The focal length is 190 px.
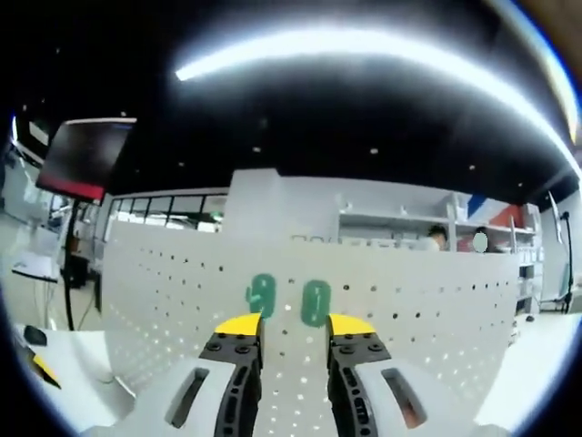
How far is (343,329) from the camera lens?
86mm

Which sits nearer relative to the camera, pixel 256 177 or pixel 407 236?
pixel 407 236

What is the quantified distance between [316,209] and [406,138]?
1.602 meters

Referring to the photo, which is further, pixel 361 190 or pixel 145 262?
pixel 361 190

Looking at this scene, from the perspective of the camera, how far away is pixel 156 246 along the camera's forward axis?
0.216 metres

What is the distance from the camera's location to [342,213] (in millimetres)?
2113

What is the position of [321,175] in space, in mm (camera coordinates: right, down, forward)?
(422, -771, 2911)

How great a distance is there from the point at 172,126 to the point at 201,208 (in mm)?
2083

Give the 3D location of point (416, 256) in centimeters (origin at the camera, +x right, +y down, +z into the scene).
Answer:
(12.0, 3.1, 15.9)

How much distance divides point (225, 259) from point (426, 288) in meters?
0.208

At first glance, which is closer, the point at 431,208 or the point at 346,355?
the point at 346,355

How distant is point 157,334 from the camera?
184mm

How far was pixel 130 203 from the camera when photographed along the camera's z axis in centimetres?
396.5

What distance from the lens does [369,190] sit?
2713 millimetres

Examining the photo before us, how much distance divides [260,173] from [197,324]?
3013 mm

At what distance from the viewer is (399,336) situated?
143mm

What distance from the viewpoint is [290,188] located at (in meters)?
2.969
